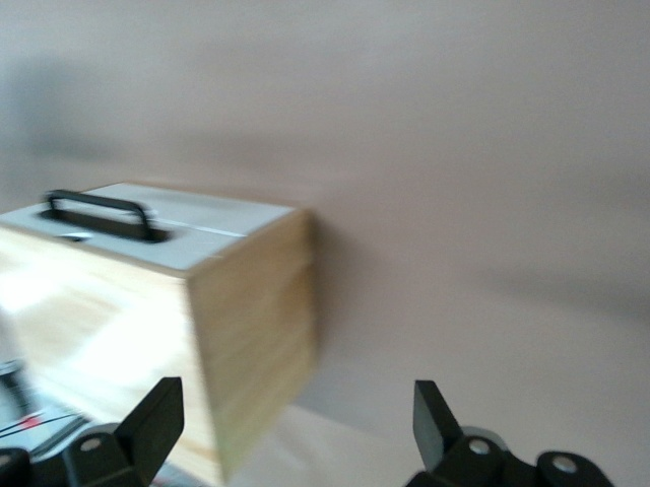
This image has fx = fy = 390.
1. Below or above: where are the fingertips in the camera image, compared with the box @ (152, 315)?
Below
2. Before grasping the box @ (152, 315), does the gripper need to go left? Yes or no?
Yes
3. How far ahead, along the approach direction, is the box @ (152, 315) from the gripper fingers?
6.7 in
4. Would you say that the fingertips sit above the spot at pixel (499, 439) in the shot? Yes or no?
Yes
